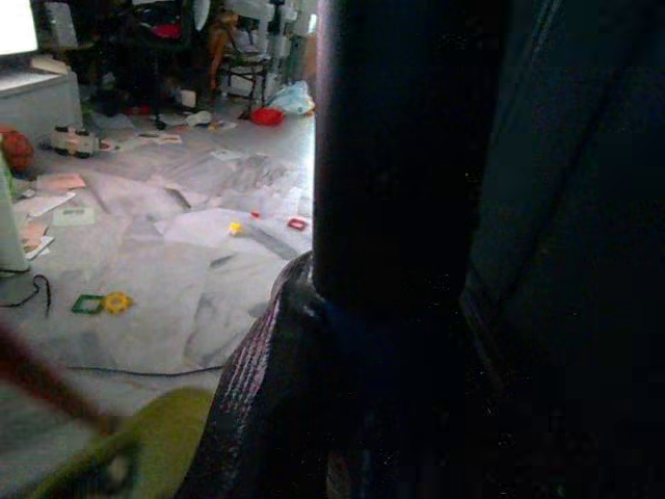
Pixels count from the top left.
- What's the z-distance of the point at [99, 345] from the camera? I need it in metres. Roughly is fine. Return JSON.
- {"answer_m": 1.07}
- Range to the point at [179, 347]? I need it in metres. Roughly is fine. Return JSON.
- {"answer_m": 1.11}
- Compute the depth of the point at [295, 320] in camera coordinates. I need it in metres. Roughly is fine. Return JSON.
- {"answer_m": 0.07}
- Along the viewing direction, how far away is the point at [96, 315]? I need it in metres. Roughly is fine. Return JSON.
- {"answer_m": 1.15}
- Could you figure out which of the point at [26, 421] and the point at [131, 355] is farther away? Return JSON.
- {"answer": "point at [131, 355]"}
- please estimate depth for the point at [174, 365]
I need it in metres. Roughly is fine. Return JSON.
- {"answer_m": 1.06}
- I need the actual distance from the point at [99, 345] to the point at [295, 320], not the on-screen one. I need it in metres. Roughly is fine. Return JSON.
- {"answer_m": 1.19}
